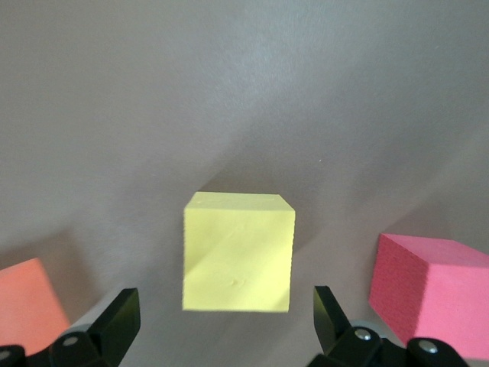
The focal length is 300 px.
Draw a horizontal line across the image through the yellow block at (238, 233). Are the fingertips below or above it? The fingertips appear below the yellow block at (238, 233) in the image.
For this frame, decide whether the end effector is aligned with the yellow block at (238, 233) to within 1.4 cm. no
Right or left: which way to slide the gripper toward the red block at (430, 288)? Right, judging by the image.
